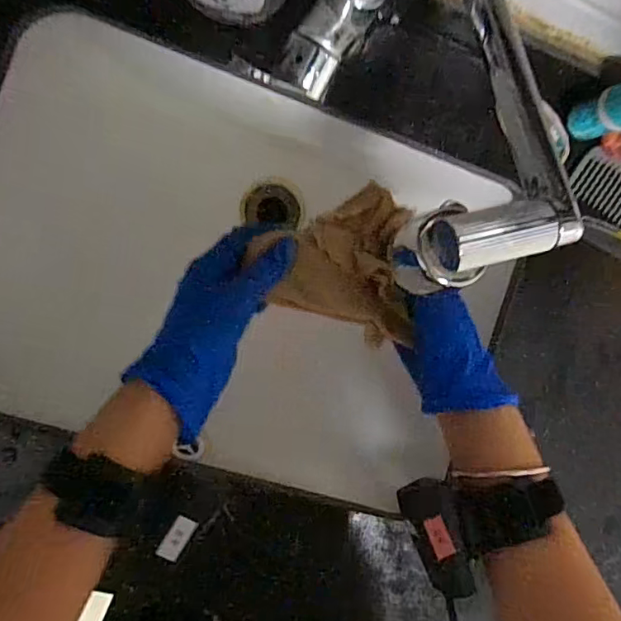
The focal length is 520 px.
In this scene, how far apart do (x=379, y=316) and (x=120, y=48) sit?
32.0 cm

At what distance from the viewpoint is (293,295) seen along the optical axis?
1.269 ft

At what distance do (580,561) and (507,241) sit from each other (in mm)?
222

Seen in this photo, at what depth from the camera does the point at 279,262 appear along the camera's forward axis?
380 mm

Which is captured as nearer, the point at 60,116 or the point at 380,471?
the point at 60,116

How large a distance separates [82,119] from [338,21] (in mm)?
248

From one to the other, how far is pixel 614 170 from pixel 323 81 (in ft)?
0.888

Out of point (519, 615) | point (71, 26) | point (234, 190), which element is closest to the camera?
point (519, 615)

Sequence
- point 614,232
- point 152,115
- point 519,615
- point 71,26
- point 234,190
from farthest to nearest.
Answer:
point 234,190 > point 152,115 > point 614,232 > point 71,26 > point 519,615

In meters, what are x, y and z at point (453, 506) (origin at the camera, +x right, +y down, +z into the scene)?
(0.096, 0.129, 0.348)

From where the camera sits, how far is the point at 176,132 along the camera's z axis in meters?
0.519

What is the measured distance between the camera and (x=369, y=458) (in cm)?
52.3

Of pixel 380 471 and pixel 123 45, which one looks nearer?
pixel 123 45

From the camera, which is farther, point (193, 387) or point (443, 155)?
point (443, 155)

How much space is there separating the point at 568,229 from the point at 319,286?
0.192m

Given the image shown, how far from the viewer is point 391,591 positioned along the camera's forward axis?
1.549ft

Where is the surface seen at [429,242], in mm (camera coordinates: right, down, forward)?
(62, -36, 261)

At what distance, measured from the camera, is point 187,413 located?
351 mm

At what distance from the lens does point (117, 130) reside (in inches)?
19.04

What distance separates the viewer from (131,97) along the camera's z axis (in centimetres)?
47.6

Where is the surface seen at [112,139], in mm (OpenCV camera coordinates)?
(-183, -161, 484)

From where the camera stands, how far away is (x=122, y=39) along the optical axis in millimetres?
439

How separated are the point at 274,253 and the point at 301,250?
0.020m
